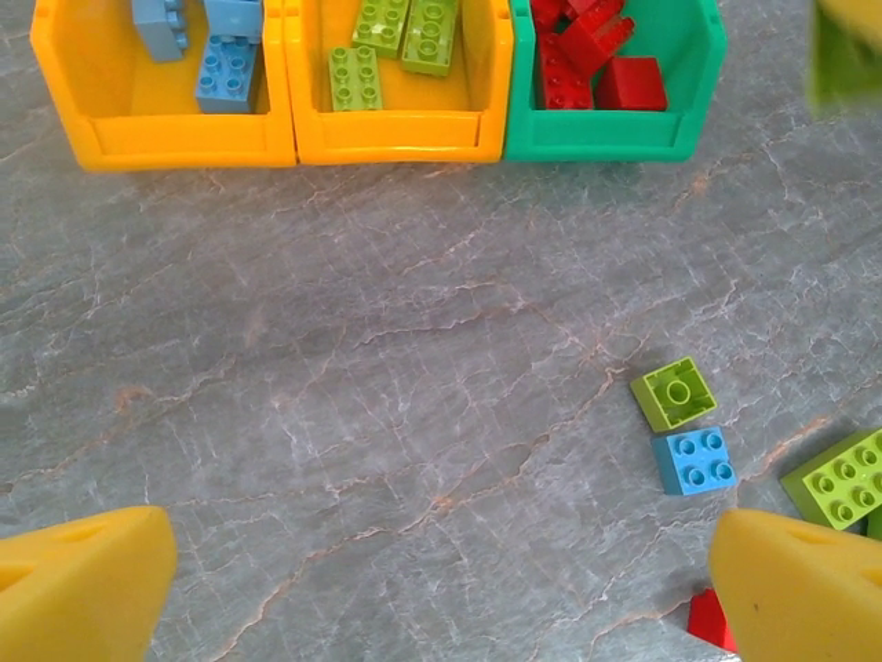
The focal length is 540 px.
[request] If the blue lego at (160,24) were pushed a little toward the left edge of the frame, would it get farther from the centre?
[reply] Yes
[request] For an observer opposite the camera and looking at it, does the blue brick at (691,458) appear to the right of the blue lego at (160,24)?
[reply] No
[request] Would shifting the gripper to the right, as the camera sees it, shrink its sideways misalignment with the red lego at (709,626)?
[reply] Yes
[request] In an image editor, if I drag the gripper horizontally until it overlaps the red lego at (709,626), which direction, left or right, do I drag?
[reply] Right
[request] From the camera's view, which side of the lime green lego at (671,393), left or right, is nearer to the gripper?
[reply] Left
